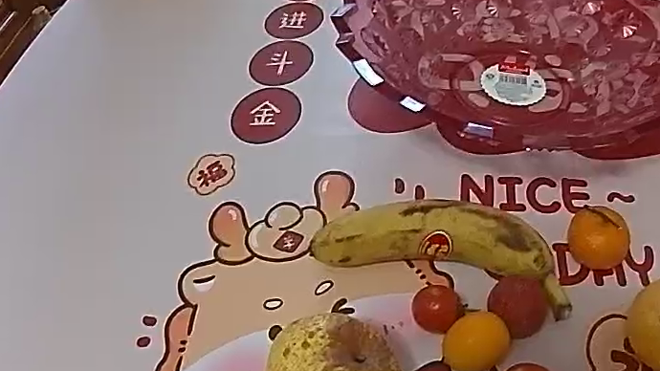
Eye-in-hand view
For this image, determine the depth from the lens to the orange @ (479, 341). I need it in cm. 29.7 cm
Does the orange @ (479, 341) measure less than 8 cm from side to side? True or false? true
